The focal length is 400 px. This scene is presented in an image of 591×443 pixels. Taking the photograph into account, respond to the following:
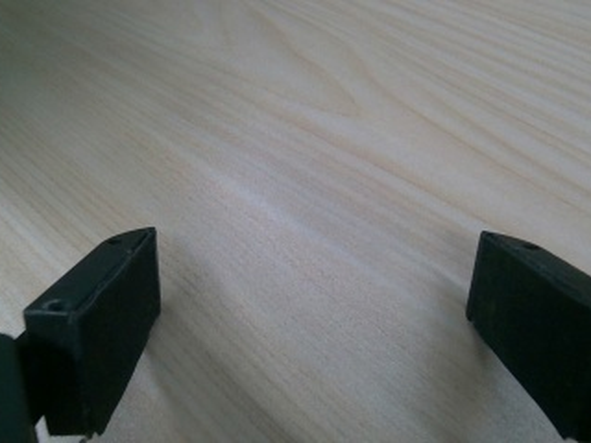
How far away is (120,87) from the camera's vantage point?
138 mm

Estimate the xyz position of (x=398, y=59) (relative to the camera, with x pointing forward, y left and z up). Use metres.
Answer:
(0.150, -0.038, 0.060)

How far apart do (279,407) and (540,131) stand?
0.119m

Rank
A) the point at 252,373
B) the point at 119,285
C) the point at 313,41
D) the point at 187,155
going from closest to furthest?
1. the point at 119,285
2. the point at 252,373
3. the point at 187,155
4. the point at 313,41

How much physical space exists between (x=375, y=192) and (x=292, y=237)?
0.029 metres

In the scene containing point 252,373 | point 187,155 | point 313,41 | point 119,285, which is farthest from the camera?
point 313,41

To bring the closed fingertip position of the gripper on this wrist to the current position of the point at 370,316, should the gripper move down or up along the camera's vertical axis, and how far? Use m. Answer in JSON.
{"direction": "down", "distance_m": 0.018}

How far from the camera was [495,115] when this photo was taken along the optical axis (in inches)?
5.44

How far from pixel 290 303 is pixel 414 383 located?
0.035m

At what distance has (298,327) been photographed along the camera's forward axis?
0.101m

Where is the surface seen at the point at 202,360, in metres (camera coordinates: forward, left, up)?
(0.096, 0.023, -0.034)

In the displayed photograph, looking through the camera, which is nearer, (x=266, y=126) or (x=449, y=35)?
(x=266, y=126)

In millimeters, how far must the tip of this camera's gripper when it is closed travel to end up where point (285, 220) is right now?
9

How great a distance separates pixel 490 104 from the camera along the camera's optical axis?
141 millimetres

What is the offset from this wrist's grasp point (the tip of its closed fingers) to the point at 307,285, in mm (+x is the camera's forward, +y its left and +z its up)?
(-6, 0, -10)

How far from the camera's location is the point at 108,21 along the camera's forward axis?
15.5cm

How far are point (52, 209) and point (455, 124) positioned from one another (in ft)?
0.424

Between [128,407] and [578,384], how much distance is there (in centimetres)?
8.8

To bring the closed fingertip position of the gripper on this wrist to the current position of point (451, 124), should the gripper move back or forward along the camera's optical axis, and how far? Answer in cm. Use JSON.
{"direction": "forward", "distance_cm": 2.3}

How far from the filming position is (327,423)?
91 mm

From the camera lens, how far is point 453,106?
0.140 m

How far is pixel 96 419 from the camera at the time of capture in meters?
0.061

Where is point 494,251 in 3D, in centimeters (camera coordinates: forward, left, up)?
(8.1, -3.9, -0.6)

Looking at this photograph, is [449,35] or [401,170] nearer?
[401,170]

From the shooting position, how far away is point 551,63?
152 mm

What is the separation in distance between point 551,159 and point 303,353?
99 mm
